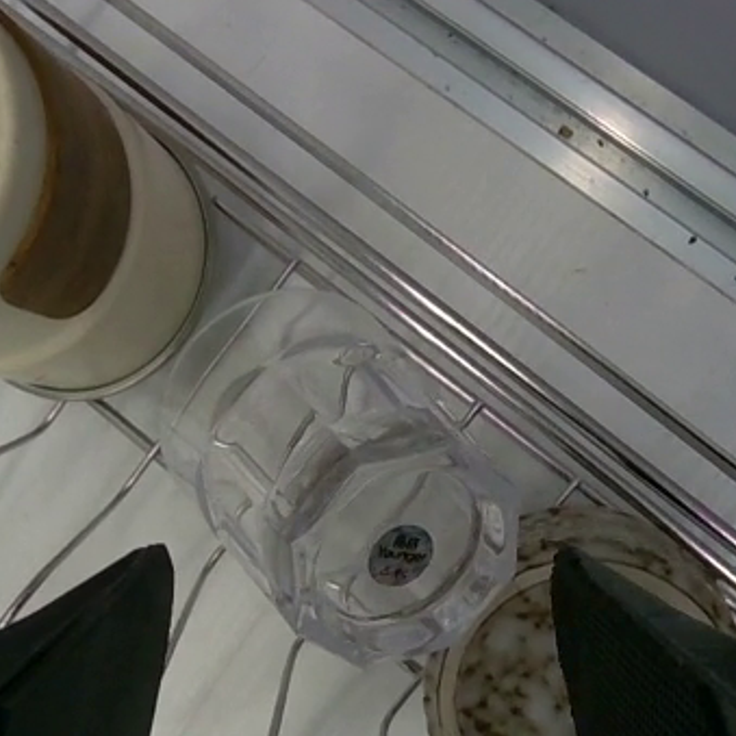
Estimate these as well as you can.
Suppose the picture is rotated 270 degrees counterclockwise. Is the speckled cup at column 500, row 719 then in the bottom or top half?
bottom
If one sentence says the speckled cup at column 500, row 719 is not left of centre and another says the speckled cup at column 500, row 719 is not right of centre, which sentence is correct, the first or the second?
the first
